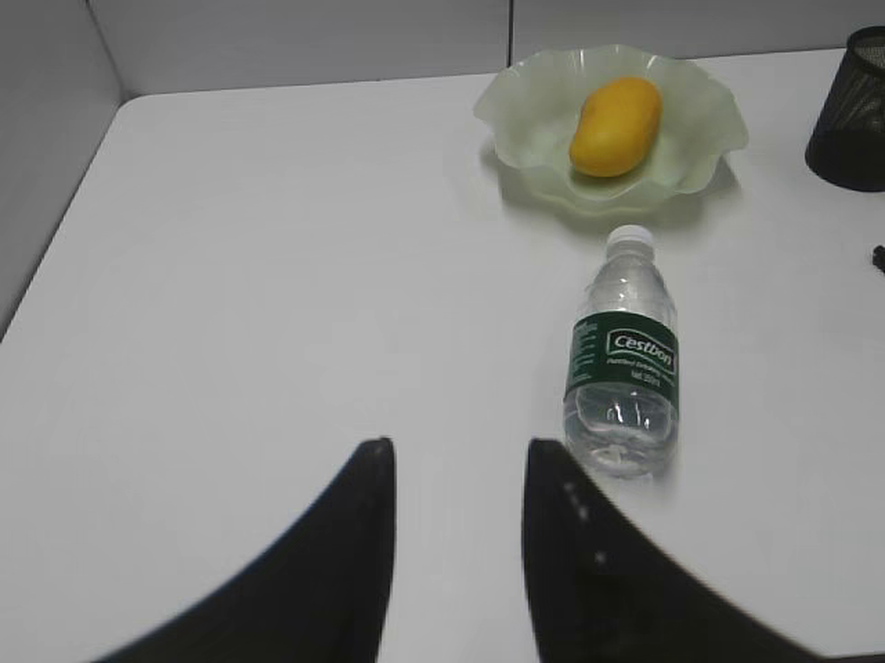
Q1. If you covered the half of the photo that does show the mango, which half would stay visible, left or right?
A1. left

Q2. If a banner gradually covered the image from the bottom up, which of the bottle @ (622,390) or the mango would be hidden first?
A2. the bottle

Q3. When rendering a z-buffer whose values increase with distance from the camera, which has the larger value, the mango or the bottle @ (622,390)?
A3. the mango

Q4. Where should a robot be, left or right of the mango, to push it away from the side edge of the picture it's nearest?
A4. right

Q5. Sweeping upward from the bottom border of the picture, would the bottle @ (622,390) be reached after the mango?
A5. no

